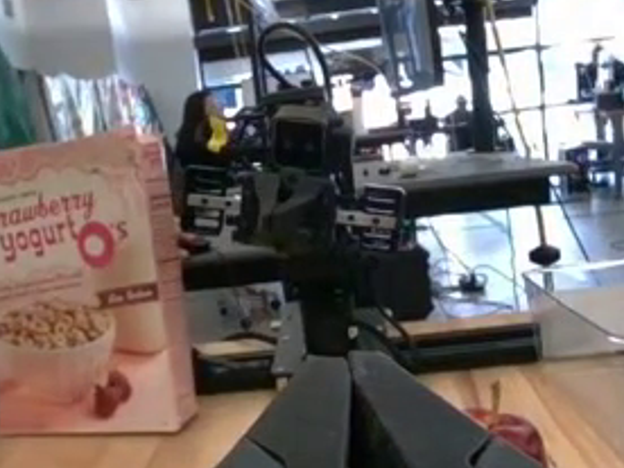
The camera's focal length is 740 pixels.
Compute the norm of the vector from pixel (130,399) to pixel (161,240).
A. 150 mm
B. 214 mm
A. 150 mm
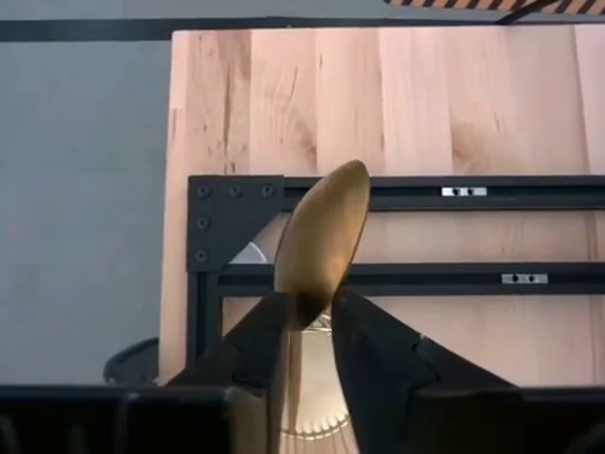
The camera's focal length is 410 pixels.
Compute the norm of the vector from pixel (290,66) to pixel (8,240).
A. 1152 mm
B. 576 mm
A. 1152 mm
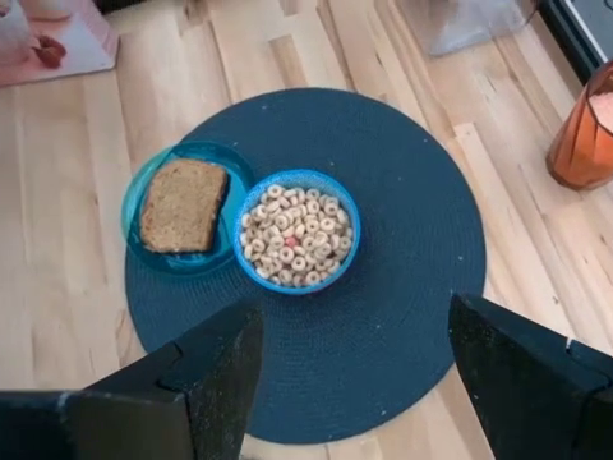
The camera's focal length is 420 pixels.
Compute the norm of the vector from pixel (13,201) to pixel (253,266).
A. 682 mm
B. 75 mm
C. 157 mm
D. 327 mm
D. 327 mm
